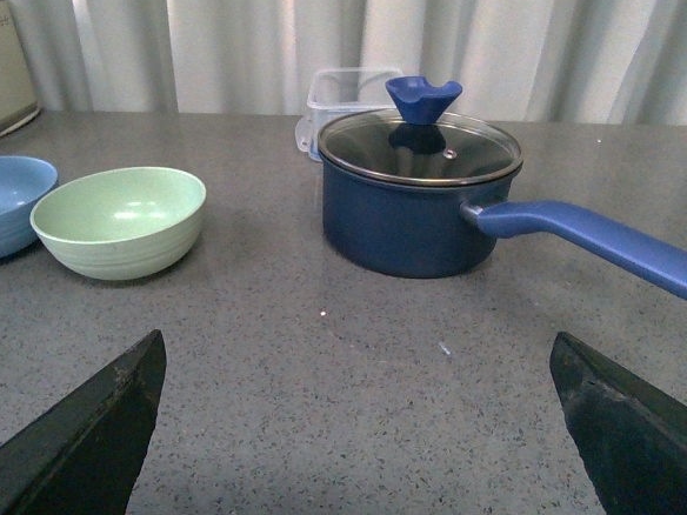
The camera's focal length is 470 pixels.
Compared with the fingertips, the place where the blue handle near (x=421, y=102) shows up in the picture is higher.
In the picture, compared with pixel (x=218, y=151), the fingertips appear lower.
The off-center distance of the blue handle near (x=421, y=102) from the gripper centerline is 7.7 centimetres right.
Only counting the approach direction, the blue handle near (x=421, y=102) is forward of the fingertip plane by 29.5 centimetres.
